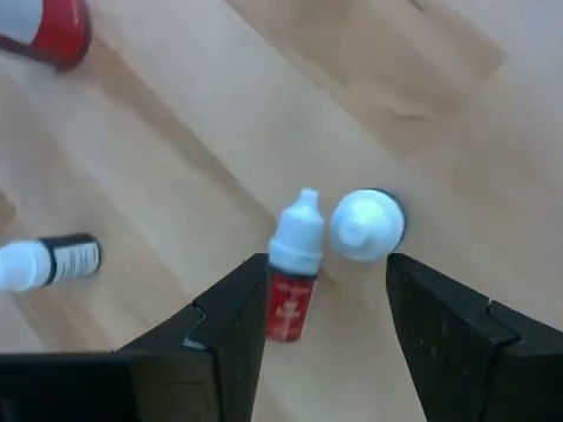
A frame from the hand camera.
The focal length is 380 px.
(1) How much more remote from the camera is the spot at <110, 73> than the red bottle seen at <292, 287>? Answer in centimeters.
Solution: 4.2 cm
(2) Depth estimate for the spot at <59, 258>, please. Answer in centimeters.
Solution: 14.9 cm
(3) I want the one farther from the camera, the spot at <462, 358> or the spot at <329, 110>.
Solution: the spot at <329, 110>
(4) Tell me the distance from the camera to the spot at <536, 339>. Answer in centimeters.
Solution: 6.0 cm
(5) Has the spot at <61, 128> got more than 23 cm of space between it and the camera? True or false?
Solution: false
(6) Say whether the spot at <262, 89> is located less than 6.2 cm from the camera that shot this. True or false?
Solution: false
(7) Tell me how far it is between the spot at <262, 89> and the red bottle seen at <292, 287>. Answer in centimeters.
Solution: 7.0 cm
